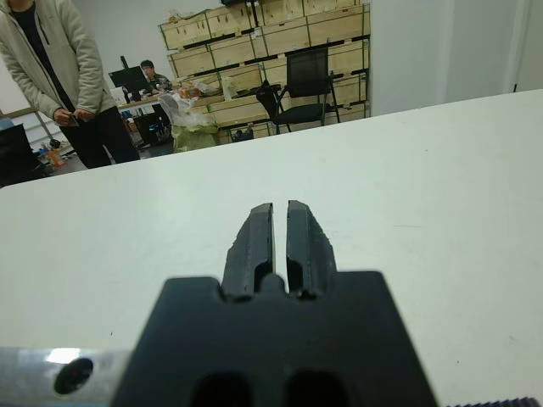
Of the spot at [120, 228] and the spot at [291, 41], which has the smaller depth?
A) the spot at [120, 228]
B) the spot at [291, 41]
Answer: A
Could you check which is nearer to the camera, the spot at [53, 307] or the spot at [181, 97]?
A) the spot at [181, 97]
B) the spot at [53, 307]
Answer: B
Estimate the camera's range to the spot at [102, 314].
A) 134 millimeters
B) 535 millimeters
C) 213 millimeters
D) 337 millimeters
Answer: C
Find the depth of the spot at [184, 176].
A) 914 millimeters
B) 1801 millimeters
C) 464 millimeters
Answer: C
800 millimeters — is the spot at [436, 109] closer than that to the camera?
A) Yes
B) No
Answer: A
